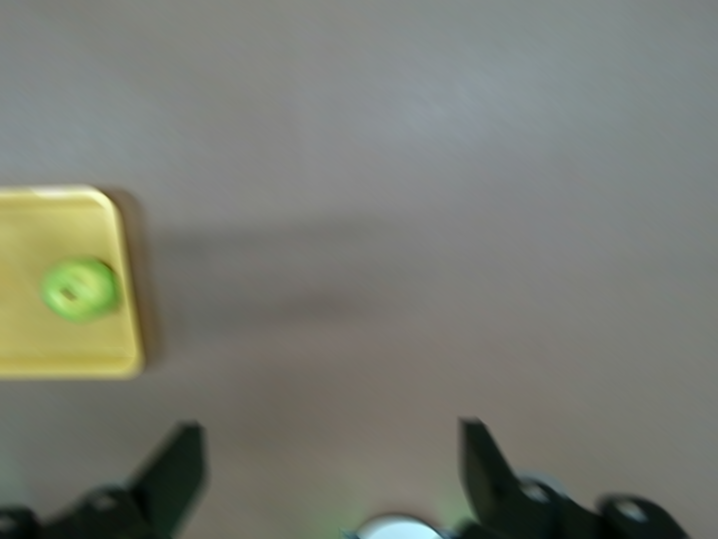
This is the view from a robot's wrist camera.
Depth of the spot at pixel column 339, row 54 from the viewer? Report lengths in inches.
20.5 inches, roughly.

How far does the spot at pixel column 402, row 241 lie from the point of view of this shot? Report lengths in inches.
Approximately 22.4 inches.

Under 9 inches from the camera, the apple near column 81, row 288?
Nope

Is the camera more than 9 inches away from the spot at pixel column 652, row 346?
Yep

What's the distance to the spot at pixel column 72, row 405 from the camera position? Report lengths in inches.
It's roughly 26.2 inches from the lens.

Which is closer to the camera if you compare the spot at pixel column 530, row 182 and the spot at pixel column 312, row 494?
The nearer one is the spot at pixel column 530, row 182.

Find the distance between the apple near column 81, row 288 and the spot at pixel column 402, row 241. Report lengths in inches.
It comes to 16.1 inches.

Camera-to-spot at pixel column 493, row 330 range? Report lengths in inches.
Its depth is about 23.3 inches.

